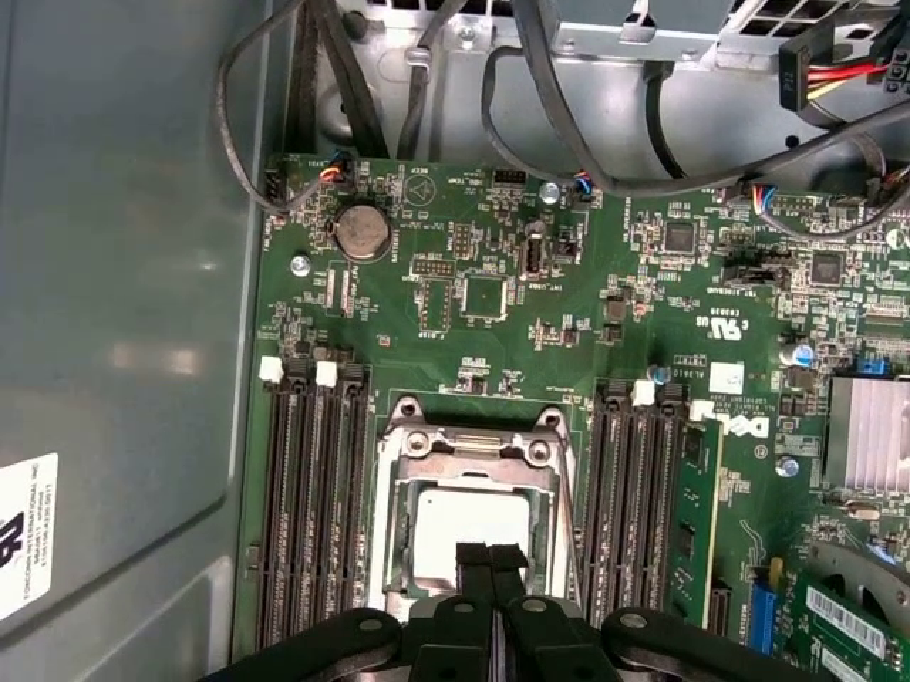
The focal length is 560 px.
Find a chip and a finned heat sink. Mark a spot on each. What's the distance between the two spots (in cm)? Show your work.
Chip: pixel (459, 519), depth ≈ 21.1 cm
Finned heat sink: pixel (865, 432), depth ≈ 20.5 cm
Gap in the image plane ≈ 15.3 cm
Depth gap = 21.1 - 20.5 = 0.6 cm
Straight-line distance = √(gap in the image plane² + depth gap²) = √(15.3² + 0.6²) = 15.3 cm
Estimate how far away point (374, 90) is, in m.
0.24
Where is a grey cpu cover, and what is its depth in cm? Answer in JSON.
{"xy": [477, 452], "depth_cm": 21.3}
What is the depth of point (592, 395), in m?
0.22
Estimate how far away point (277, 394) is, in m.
0.21
